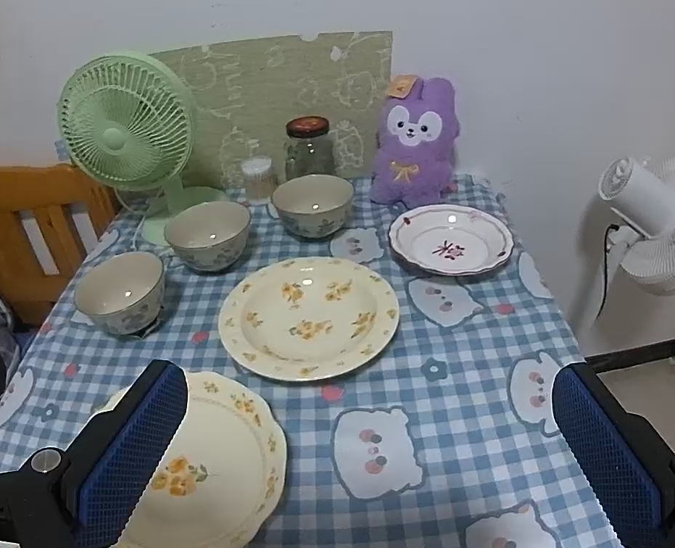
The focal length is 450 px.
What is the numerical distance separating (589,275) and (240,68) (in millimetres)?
912

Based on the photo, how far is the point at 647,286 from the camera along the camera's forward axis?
68.5 cm

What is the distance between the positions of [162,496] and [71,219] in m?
0.730

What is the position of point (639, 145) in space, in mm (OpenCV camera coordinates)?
(645, -266, 767)

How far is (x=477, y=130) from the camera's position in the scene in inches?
30.07

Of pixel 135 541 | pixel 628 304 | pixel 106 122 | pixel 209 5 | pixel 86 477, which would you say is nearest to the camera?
pixel 86 477

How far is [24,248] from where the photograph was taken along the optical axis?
88.7 centimetres

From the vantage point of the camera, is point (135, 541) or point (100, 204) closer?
point (135, 541)

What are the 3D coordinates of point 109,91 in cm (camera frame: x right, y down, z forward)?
(-30.4, -23.1, 49.5)

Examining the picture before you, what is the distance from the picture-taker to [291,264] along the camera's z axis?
1.900 ft

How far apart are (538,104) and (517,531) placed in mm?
715

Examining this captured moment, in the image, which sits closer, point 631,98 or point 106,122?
point 106,122

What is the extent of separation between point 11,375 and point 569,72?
1345 mm

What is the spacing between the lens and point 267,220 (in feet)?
2.395

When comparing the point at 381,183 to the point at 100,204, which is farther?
the point at 100,204

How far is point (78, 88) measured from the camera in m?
0.494

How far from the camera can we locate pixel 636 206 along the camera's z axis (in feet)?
2.119

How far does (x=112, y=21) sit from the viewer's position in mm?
622

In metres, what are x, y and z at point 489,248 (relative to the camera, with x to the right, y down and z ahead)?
(0.217, -0.034, 0.611)

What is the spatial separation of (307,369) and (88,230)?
2.308ft

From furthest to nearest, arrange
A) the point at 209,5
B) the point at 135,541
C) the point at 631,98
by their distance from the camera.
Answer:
the point at 631,98 > the point at 209,5 > the point at 135,541

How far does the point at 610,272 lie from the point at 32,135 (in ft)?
3.985

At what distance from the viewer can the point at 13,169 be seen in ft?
2.488
